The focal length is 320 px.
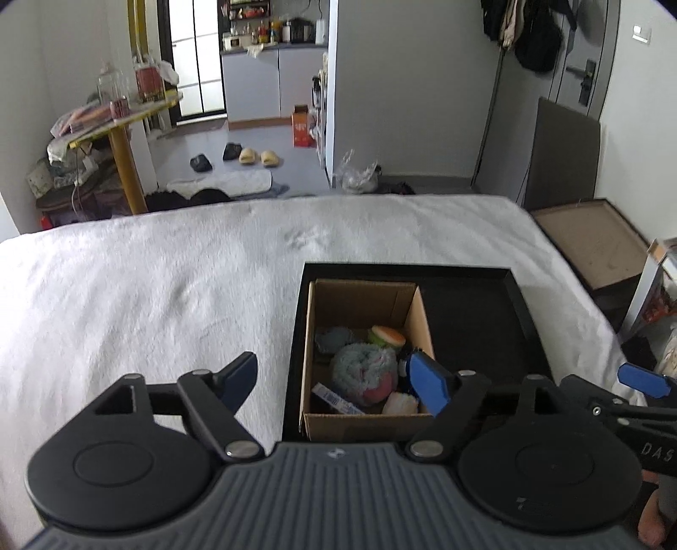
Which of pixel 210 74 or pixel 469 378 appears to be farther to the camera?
pixel 210 74

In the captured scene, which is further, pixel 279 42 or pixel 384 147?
pixel 279 42

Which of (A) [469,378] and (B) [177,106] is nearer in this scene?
(A) [469,378]

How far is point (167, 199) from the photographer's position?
142.9cm

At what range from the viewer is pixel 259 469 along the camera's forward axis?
0.173ft

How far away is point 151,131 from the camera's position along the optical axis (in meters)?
2.473

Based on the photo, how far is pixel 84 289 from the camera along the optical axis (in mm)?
541

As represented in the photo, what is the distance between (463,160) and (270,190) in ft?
3.814

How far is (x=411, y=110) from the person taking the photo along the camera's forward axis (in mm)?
1449

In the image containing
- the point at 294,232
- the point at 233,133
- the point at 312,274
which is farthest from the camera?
the point at 233,133

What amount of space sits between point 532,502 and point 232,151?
2251mm

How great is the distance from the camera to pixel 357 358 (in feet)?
1.265

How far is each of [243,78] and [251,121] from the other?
0.409 m

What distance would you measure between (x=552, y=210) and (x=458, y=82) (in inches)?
39.89

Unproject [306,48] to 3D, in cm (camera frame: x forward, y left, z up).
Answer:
(202.5, 22.5, 189.4)

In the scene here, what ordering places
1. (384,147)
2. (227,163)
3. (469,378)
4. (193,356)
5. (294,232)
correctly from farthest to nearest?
(227,163) > (384,147) > (294,232) > (193,356) > (469,378)

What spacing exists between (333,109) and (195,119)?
2.079m

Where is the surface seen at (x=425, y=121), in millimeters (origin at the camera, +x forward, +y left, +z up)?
(1501, -493, 873)

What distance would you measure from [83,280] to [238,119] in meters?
2.349

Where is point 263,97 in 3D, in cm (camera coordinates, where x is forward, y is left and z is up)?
(229.7, 60.3, 156.7)

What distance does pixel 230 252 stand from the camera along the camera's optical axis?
63.2cm

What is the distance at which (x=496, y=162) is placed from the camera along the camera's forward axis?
1.542m

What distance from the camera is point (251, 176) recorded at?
1.768 metres
